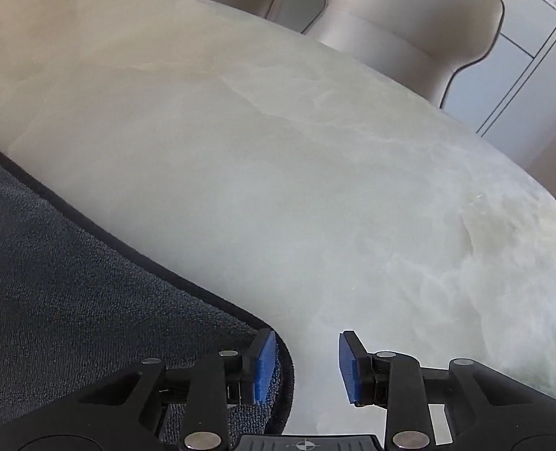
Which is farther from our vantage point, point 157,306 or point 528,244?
point 528,244

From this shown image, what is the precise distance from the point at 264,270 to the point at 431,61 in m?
0.81

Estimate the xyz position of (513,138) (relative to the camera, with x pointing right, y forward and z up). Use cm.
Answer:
(75.0, 92.9, 30.3)

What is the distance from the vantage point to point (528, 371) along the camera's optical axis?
18.7 centimetres

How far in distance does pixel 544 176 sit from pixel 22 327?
132.7 cm

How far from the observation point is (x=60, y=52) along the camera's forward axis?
0.27m

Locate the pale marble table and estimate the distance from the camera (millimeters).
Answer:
(306, 173), 240 millimeters

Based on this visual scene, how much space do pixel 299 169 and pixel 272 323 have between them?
0.11 m

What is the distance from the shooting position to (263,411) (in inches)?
5.62

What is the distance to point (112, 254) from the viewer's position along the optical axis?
168 millimetres

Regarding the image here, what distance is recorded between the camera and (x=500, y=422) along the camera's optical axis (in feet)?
0.17

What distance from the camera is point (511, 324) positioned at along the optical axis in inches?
8.17

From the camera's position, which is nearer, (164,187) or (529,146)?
(164,187)

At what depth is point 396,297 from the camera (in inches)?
7.84

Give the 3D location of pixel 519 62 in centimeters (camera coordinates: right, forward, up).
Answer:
(68.1, 76.4, 50.0)

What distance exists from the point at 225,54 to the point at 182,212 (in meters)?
0.19

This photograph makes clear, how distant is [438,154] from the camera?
0.29m

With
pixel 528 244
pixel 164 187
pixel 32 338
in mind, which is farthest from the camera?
pixel 528 244
